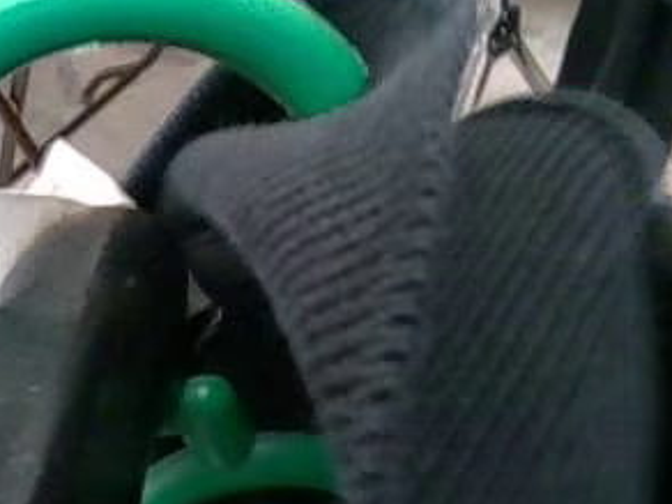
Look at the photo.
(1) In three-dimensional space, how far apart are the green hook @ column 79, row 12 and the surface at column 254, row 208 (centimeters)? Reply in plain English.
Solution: Estimated: 3.0 centimetres.
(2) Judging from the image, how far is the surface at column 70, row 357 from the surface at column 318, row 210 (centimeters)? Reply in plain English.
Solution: Roughly 2.0 centimetres.
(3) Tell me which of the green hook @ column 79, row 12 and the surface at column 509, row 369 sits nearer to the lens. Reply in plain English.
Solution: The surface at column 509, row 369.
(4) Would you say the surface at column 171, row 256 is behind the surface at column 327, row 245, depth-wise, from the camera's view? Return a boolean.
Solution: True
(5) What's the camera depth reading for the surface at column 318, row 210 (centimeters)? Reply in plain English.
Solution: I'd say 6.7 centimetres.
